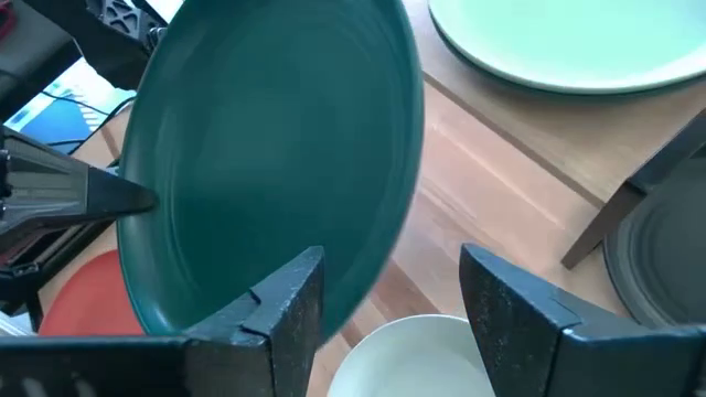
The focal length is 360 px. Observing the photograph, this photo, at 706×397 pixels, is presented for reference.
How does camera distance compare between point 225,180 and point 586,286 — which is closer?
point 225,180

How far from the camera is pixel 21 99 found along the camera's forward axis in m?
0.670

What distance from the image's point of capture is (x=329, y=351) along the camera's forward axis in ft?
1.156

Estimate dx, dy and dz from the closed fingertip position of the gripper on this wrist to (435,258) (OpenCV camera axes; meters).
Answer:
(0.064, 0.040, 0.245)

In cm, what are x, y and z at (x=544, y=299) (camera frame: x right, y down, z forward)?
(3.7, 2.0, 7.1)

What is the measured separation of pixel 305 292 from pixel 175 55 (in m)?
0.198

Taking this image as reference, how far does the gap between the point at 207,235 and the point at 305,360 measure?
0.142 metres

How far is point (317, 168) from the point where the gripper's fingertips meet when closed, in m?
0.070

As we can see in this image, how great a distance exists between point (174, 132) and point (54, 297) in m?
0.443

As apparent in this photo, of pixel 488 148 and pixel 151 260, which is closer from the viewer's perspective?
pixel 151 260

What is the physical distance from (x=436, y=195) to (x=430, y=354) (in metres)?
0.155

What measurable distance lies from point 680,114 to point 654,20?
60 millimetres

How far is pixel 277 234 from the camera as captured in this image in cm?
17.6

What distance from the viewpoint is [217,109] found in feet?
0.685

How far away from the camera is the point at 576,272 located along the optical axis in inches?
12.32

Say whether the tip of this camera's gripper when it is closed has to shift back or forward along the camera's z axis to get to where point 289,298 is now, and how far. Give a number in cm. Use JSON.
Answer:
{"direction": "back", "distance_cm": 3.9}

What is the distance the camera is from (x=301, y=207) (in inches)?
6.62

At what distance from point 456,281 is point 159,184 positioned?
0.262 m

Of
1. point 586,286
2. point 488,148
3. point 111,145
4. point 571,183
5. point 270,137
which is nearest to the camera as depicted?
point 270,137

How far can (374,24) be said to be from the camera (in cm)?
14.1

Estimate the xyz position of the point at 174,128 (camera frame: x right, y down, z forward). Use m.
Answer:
(-0.115, -0.044, 0.222)

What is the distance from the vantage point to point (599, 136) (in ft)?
0.665

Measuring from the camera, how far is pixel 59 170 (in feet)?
0.606

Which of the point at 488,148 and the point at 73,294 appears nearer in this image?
the point at 488,148

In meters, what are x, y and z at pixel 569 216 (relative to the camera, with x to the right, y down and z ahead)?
(0.195, 0.016, 0.330)

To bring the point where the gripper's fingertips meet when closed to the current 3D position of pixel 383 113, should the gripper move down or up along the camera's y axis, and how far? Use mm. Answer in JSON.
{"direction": "up", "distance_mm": 51}

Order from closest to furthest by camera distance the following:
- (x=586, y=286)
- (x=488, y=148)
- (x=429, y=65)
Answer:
(x=429, y=65)
(x=586, y=286)
(x=488, y=148)
